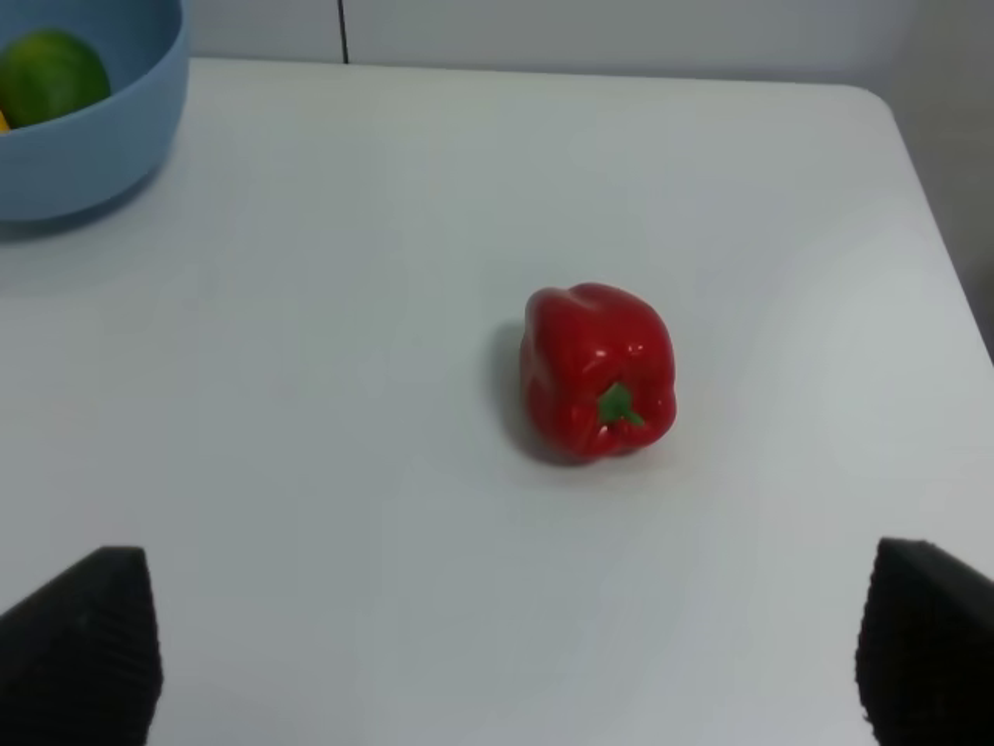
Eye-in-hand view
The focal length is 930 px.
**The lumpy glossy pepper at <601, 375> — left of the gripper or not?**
No

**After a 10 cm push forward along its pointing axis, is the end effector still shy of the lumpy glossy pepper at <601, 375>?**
Yes

